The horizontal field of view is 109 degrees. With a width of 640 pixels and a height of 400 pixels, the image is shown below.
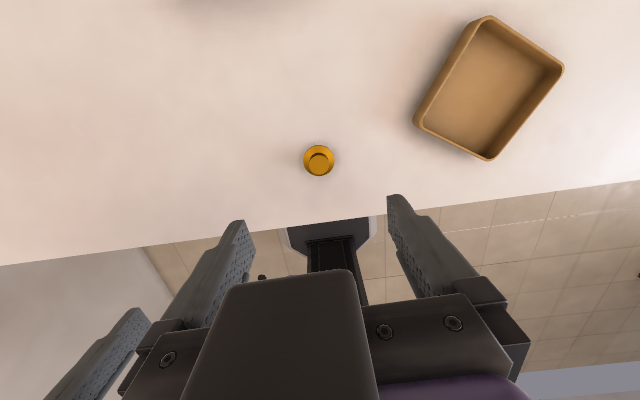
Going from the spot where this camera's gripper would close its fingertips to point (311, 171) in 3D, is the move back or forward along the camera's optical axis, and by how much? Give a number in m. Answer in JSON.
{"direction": "forward", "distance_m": 0.110}

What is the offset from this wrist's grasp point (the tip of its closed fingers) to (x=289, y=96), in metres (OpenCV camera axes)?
(-0.030, -0.123, 0.077)

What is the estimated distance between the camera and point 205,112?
239mm

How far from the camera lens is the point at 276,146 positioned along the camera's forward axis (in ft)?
0.84

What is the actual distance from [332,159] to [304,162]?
32 millimetres

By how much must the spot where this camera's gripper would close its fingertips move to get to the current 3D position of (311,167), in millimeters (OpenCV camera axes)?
(-8, -53, 95)

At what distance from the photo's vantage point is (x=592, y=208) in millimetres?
1387

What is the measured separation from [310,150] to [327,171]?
32mm

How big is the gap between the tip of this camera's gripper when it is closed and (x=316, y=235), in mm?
978

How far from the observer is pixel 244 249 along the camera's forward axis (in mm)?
145

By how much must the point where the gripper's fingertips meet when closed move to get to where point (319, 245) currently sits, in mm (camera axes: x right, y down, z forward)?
(-1, 202, 947)

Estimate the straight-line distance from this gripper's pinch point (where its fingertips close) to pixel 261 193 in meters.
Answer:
0.15

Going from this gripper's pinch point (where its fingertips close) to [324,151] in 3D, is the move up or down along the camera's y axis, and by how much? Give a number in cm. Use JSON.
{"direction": "up", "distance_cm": 7.1}

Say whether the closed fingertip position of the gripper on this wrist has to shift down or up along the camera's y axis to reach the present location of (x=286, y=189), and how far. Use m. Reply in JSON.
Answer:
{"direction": "up", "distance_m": 0.030}

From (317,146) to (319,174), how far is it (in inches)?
1.22

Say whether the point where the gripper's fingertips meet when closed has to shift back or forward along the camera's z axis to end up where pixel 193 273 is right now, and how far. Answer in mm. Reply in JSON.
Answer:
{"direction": "back", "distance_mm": 45}

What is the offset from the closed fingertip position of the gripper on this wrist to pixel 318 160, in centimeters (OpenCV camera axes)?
(0.0, -6.0, 9.1)

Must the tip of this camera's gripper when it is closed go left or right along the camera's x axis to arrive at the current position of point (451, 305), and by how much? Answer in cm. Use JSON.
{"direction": "right", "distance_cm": 3.8}

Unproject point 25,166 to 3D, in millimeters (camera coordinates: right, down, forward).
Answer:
(-335, -38, 261)

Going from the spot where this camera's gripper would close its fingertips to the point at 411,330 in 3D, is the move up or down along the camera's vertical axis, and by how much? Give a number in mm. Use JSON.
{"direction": "down", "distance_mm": 17}
